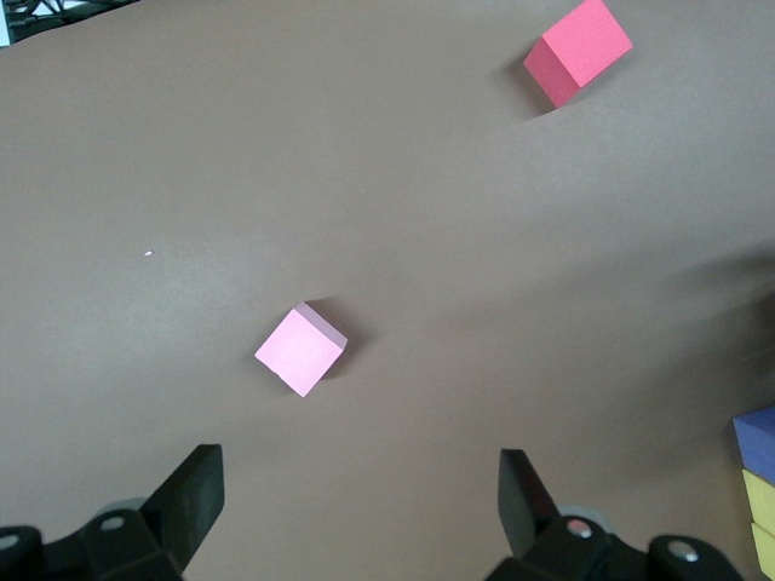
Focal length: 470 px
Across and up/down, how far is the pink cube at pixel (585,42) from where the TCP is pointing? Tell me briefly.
Move 7.3 in right and 10.5 in up to align with the pink cube at pixel (585,42).
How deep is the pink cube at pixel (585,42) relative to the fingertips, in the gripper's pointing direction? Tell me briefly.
I'd say 11.1 in.
